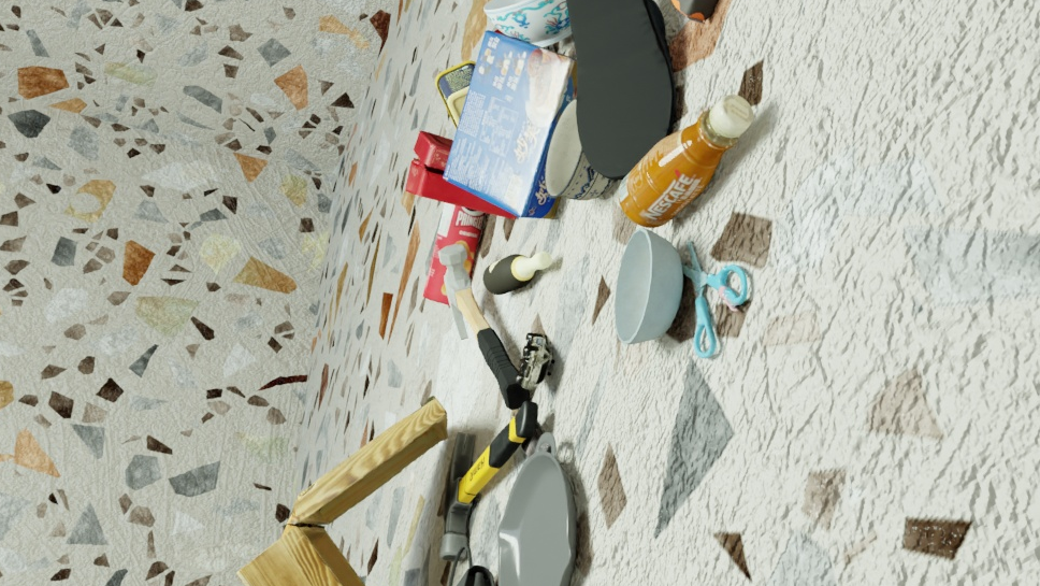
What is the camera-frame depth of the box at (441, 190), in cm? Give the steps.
Edge pixels: (404, 189), (515, 216)
True size parallel to the image plane ≈ 16.7 cm
Apparent size = sqrt((515 - 404)^2 + (216 - 189)^2) = 114 px
Focal length ≈ 990 px
Depth = focal length * true size / apparent size = 990 * 16.7 / 114 = 145.0 cm
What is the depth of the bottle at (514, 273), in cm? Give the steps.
Edge pixels: (485, 286), (549, 254)
True size parallel to the image plane ≈ 9.3 cm
Apparent size = sqrt((549 - 485)^2 + (286 - 254)^2) = 72 px
Depth = focal length * true size / apparent size = 990 * 9.3 / 72 = 127.9 cm
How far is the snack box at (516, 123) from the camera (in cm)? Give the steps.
Edge pixels: (538, 47), (494, 206)
True size parallel to the image plane ≈ 21.0 cm
Apparent size = sqrt((538 - 494)^2 + (206 - 47)^2) = 165 px
Depth = focal length * true size / apparent size = 990 * 21.0 / 165 = 126.0 cm
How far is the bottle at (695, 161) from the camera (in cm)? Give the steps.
Edge pixels: (628, 218), (746, 100)
True size parallel to the image plane ≈ 14.7 cm
Apparent size = sqrt((746 - 628)^2 + (218 - 100)^2) = 167 px
Depth = focal length * true size / apparent size = 990 * 14.7 / 167 = 87.1 cm
